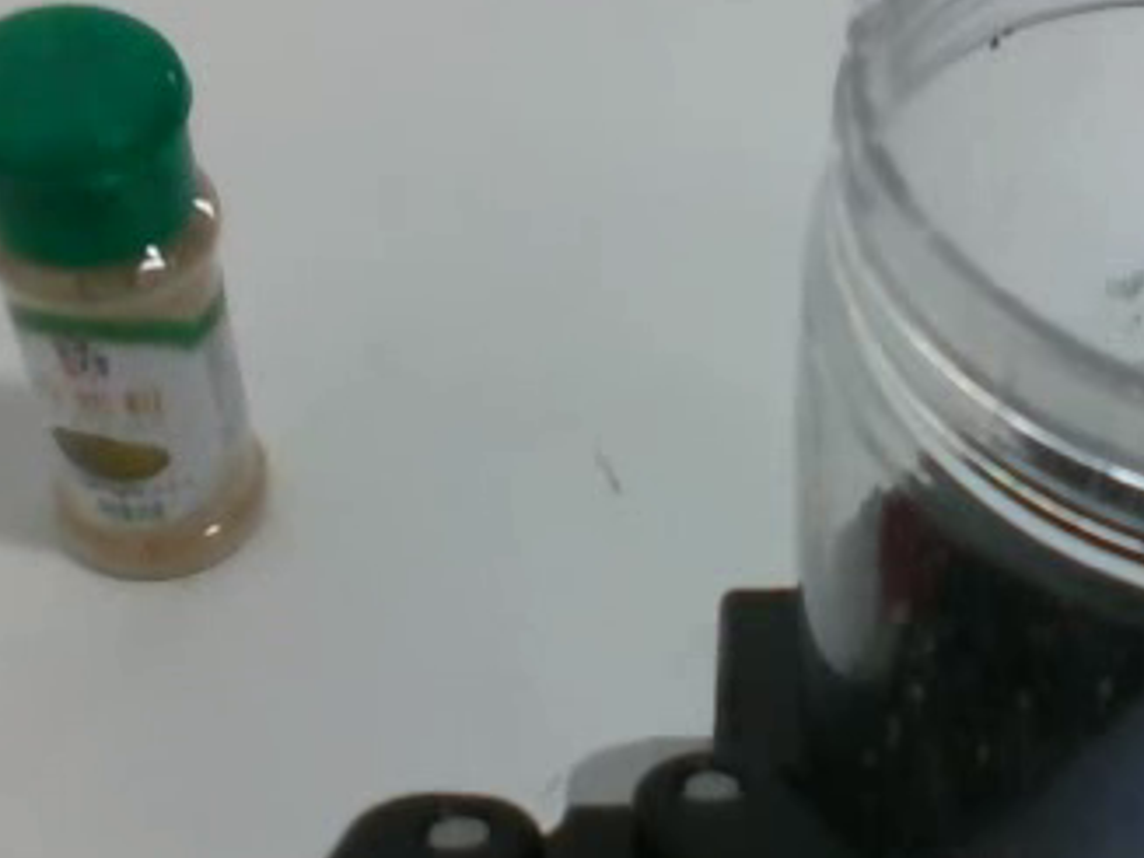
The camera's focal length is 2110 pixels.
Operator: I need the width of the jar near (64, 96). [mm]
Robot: ~33 mm.
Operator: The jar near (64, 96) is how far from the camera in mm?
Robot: ~323 mm.
